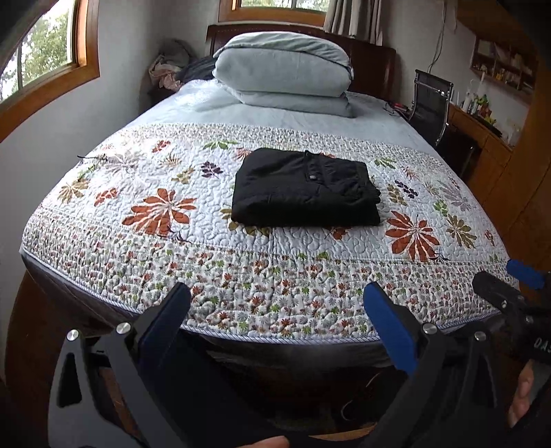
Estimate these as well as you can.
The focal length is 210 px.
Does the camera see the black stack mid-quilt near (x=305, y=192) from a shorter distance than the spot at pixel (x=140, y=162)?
yes
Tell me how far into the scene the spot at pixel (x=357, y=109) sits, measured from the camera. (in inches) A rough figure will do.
approximately 47 in
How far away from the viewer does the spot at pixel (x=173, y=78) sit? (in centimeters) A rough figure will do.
approximately 141 cm
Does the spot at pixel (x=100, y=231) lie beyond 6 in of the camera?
yes
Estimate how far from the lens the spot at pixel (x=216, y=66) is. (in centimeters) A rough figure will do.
approximately 82 cm
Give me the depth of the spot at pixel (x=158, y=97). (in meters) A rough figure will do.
approximately 1.53 m
